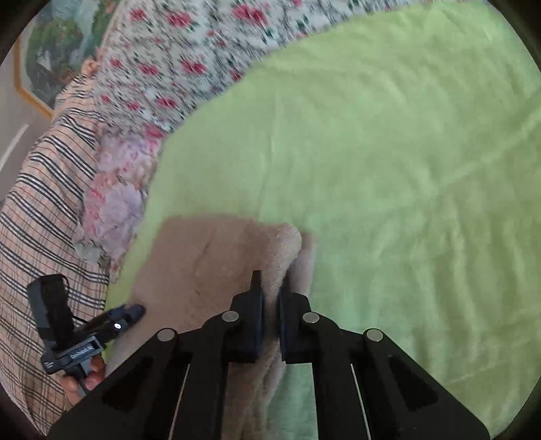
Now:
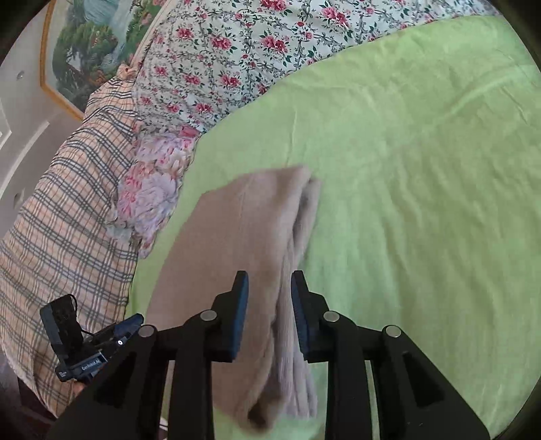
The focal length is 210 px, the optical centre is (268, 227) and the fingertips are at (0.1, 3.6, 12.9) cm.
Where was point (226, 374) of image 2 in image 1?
out of view
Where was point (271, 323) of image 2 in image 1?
out of view
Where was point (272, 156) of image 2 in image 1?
[248, 170]
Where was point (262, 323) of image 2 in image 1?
out of view
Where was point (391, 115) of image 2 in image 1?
[434, 122]
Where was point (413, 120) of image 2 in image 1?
[466, 136]
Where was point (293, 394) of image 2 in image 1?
out of view
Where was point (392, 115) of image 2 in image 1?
[435, 123]
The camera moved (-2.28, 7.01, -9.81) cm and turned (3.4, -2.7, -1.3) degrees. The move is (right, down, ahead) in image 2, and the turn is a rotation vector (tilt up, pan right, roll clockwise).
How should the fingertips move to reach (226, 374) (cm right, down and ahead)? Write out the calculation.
In image 1: out of view, so can't triangulate
Depth ≈ 12.4 cm
Right of the camera ≈ -3.1 cm
Down from the camera ≈ 10.8 cm
Offset = (right, down, depth) − fingertips = (-3.1, 10.8, 12.4) − (0.1, 3.6, 12.9) = (-3.2, 7.2, -0.5) cm
If I closed now, would that point be between the fingertips? no
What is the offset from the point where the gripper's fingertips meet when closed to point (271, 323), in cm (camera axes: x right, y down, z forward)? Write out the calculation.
In image 1: out of view, so can't triangulate
Depth ≈ 13.8 cm
Right of the camera ≈ 0.2 cm
Down from the camera ≈ 6.8 cm
Offset = (right, down, depth) − fingertips = (0.2, 6.8, 13.8) − (0.1, 3.6, 12.9) = (0.1, 3.2, 0.9) cm
If I closed now, would that point be between the fingertips? no
